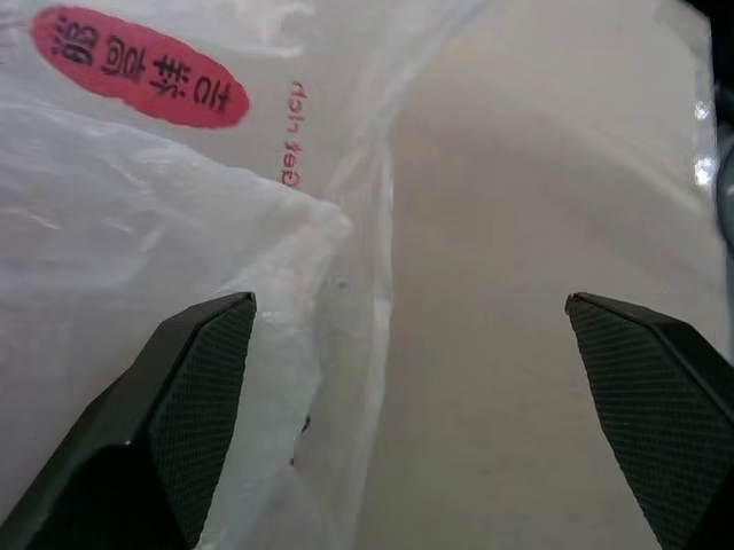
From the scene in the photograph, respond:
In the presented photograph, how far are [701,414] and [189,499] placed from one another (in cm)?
7.4

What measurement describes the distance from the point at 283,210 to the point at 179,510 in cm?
7.2

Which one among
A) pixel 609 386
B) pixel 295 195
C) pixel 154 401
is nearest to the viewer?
pixel 154 401

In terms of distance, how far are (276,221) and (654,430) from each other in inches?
3.49

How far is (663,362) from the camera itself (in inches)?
2.77

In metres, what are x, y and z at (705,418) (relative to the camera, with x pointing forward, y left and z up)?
(0.061, -0.047, -0.020)

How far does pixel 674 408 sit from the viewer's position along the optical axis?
6.7 cm

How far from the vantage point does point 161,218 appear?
0.307 ft

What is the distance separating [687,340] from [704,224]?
0.27 m

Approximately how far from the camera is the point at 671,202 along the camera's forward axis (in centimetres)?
28.0

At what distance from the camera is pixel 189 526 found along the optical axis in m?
0.07

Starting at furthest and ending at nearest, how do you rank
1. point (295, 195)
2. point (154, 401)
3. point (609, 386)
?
point (295, 195) > point (609, 386) > point (154, 401)

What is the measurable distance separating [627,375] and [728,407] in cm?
2.0

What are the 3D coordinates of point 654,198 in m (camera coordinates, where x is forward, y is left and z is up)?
(0.274, -0.176, 0.048)

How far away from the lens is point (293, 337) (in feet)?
0.36

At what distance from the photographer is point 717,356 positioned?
0.07 meters

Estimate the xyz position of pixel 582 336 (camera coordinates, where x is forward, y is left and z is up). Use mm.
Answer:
(100, -48, -13)

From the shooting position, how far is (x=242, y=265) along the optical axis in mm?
109

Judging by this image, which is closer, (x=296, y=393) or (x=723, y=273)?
(x=296, y=393)

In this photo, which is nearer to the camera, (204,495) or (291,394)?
(204,495)

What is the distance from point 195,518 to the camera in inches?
2.62

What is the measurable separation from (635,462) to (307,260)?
0.08 meters
